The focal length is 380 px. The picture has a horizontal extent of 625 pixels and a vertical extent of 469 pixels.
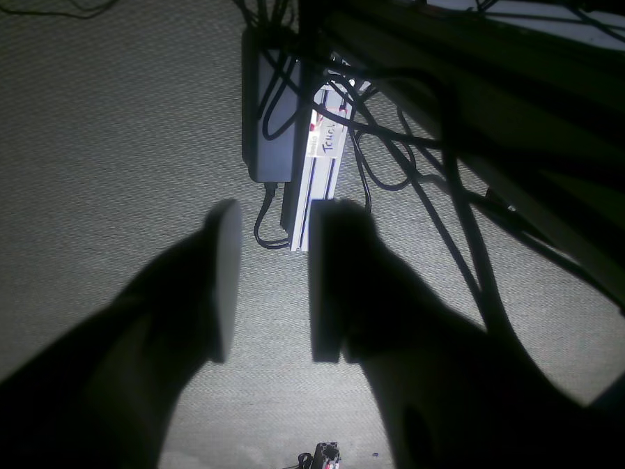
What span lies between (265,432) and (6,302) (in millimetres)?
809

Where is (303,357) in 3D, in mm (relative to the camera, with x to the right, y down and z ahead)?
(-25, 317, 966)

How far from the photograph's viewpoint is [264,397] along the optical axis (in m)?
1.05

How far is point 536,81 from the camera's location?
170 millimetres

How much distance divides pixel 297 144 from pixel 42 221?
46.8 cm

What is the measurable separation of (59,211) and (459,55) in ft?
2.18

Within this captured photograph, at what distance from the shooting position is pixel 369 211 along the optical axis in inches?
28.61

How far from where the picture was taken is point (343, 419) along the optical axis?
1176mm

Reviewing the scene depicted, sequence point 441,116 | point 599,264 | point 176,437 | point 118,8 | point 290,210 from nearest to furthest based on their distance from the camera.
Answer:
point 599,264
point 441,116
point 118,8
point 290,210
point 176,437

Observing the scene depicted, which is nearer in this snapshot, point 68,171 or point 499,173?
point 499,173

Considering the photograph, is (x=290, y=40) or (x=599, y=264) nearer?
(x=599, y=264)

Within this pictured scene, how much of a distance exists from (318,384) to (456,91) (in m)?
0.97

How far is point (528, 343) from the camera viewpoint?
1050 mm

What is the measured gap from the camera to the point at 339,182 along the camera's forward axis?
694 millimetres

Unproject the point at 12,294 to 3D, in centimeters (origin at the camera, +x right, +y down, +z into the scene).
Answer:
(-60.3, 12.0, 71.4)

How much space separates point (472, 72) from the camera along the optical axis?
201 mm

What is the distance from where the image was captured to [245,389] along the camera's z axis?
1018 millimetres

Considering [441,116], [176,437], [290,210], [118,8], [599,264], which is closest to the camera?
[599,264]

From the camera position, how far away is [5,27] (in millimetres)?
473

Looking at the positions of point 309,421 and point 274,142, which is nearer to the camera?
point 274,142

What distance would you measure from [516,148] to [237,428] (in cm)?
119.9

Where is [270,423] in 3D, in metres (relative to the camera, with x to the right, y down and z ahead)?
(-0.130, 0.578, 1.137)

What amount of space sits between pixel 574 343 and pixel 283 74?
106.7cm
